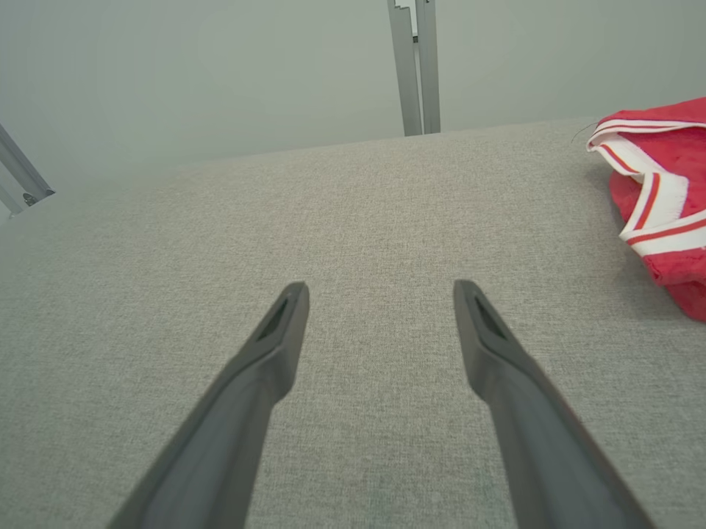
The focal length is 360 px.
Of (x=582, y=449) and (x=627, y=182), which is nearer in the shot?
(x=582, y=449)

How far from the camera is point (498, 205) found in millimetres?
286

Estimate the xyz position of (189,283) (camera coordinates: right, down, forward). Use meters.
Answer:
(-0.131, 0.015, 0.296)

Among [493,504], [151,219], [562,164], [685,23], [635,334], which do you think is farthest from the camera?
[685,23]

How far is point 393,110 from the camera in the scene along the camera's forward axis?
0.71 metres

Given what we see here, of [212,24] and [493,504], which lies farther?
[212,24]

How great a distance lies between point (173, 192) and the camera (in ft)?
1.46

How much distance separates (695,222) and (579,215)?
8.7 centimetres

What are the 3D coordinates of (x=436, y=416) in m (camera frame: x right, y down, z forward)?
(0.042, 0.077, 0.182)

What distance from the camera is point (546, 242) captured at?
246 millimetres

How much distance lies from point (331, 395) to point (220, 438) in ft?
0.47

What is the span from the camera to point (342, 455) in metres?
0.18

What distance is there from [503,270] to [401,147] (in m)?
0.23

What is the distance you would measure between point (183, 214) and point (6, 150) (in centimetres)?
87.0

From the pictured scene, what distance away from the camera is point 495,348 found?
8.1 cm

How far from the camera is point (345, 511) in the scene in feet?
0.55

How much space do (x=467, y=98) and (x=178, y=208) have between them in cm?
54.8

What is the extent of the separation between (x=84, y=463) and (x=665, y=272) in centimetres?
33.2

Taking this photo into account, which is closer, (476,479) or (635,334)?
(476,479)

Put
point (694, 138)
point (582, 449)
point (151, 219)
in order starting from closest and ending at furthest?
point (582, 449) < point (694, 138) < point (151, 219)

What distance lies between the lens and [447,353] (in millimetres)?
203

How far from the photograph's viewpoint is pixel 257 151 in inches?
32.35

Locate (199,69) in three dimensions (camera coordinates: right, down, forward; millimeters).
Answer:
(-303, -387, 722)
